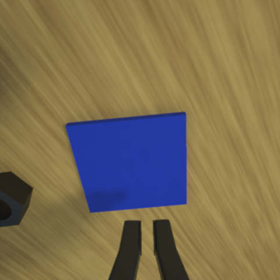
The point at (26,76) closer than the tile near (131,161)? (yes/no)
Yes
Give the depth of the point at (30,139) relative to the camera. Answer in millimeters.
Approx. 173 mm
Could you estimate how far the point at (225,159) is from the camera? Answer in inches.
Approx. 7.3 in
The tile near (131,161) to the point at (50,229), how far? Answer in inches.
Approx. 4.4 in
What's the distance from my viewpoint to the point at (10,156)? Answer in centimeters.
Approx. 18.0 cm
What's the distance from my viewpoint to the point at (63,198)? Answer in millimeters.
Approx. 202 mm
